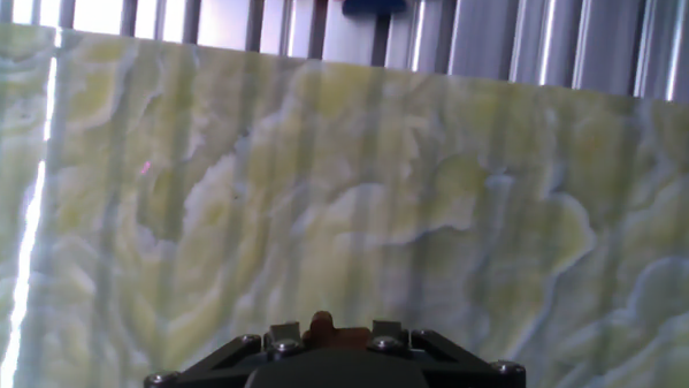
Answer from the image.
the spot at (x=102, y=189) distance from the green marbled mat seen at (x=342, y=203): 15.2 cm
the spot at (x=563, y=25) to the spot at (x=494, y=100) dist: 6.3 cm
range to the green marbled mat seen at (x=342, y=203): 32.9 cm
